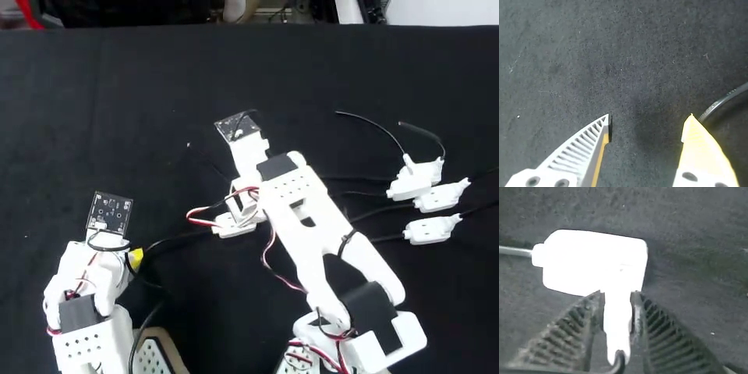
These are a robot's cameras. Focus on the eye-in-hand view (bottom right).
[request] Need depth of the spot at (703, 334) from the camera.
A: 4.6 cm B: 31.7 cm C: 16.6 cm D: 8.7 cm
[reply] C: 16.6 cm
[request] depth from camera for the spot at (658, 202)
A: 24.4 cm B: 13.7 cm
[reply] B: 13.7 cm
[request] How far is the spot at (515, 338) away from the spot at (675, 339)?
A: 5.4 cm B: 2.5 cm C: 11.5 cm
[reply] C: 11.5 cm
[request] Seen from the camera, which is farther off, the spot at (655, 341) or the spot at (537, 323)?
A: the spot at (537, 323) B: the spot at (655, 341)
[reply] A: the spot at (537, 323)
